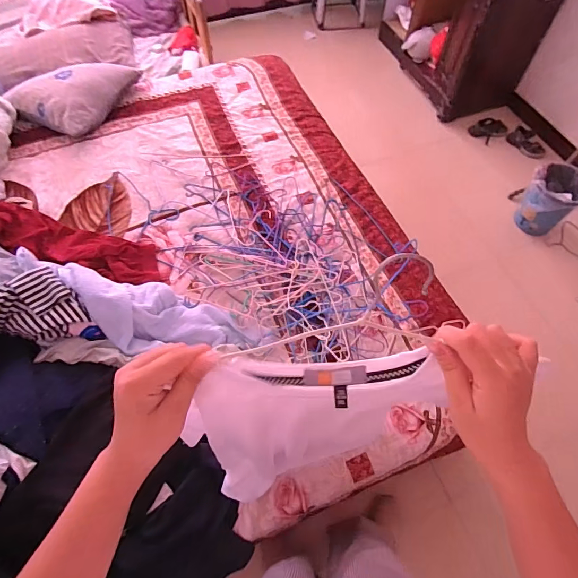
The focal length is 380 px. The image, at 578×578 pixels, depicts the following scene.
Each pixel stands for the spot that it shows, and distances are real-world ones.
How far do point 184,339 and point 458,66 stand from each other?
85.31 inches

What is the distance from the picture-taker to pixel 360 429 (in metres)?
0.95

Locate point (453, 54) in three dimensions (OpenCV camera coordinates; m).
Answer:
(0.936, -1.327, 2.181)

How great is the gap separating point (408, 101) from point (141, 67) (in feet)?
4.96

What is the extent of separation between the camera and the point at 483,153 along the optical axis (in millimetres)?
2190

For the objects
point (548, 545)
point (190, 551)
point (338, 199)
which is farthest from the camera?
point (338, 199)

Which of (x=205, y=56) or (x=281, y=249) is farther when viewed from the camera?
(x=205, y=56)

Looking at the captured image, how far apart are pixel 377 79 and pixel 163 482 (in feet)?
8.27

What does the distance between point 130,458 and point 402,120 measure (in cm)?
239.3

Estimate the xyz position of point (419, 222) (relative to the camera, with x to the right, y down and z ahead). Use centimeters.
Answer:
(72.7, -37.0, 211.0)

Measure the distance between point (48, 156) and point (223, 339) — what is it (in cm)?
103.0

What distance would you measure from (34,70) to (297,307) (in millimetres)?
1603

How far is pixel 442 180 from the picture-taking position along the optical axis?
6.896ft

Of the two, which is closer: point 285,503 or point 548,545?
point 548,545

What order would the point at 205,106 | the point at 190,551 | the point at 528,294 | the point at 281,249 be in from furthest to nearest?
the point at 528,294
the point at 205,106
the point at 281,249
the point at 190,551

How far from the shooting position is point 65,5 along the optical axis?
1955 millimetres

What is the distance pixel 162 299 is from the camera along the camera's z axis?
42.37 inches

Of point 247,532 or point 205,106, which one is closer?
point 247,532

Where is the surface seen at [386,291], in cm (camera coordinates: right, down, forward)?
(30.1, 0.8, 116.5)

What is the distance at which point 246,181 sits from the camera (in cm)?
139.1

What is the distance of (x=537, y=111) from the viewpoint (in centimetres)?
222.9

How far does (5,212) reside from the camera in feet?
3.76

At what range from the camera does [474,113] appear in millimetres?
2285
